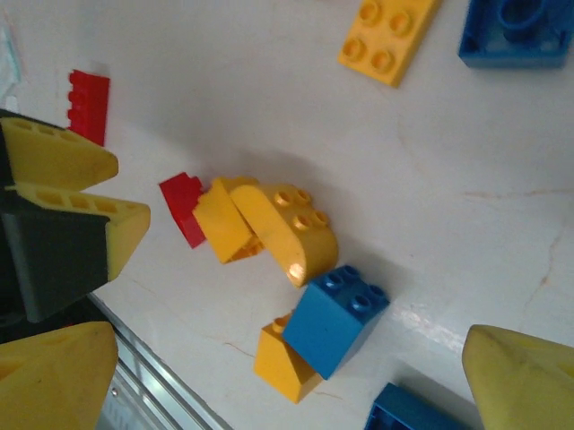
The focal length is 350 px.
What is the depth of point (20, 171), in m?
0.198
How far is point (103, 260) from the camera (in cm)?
16.2
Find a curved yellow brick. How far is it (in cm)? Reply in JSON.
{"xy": [287, 228], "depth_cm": 17.0}
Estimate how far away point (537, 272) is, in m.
0.137
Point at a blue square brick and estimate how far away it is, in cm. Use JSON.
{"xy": [338, 313], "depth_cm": 15.8}
